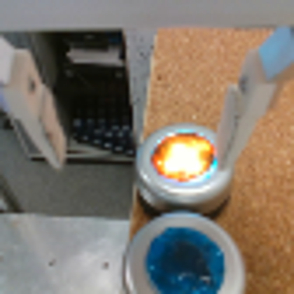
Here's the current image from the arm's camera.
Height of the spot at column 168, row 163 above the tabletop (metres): 0.041
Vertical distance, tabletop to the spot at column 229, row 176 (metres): 0.034
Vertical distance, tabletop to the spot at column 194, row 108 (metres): 0.000
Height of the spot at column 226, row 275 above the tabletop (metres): 0.039
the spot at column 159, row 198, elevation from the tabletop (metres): 0.031
